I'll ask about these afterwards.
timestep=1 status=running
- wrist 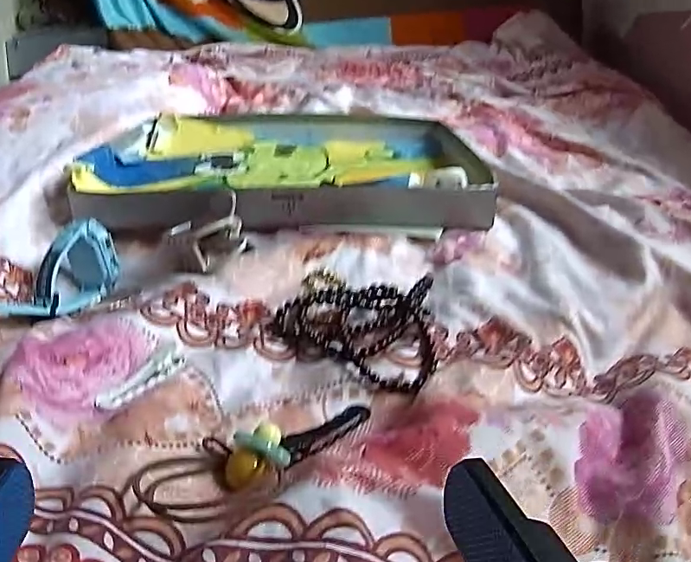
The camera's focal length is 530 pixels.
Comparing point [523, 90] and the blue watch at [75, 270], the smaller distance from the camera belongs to the blue watch at [75, 270].
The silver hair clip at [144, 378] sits 10.0 in from the camera.
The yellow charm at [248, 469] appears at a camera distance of 7.8 in.
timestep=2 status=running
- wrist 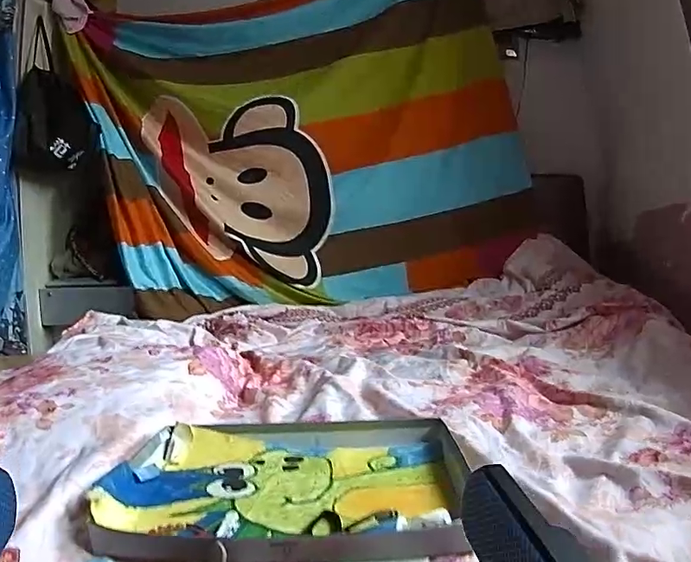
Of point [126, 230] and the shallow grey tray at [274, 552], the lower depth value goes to the shallow grey tray at [274, 552].
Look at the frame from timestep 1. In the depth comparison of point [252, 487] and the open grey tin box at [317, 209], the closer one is point [252, 487].
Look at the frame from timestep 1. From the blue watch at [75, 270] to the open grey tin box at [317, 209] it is 7.2 in.
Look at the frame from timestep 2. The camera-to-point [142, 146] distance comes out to 66.0 in.
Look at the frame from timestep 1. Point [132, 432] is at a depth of 8.1 in.
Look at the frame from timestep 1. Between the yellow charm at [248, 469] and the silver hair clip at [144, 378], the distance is 3.5 in.
